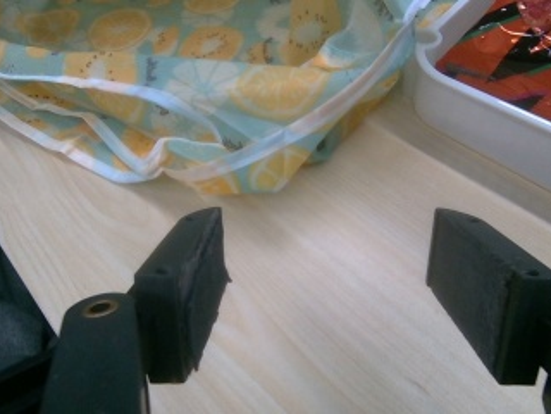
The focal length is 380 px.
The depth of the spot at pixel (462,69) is 0.20 meters.
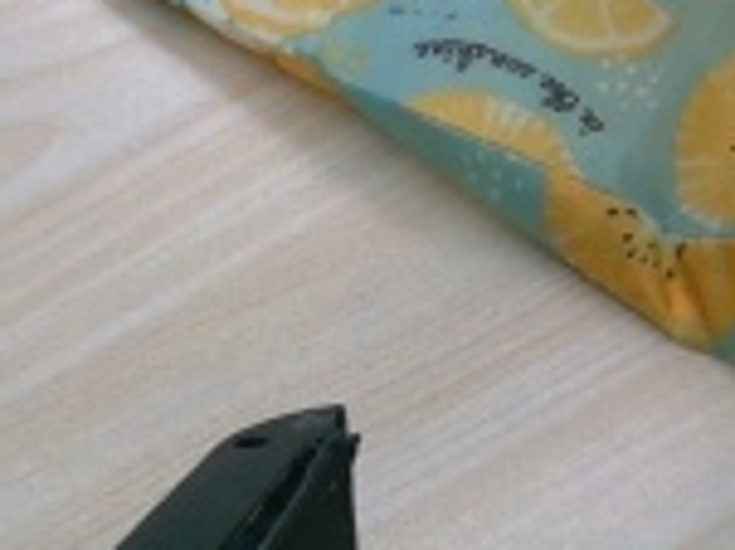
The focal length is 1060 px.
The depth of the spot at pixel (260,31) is 0.20 meters.
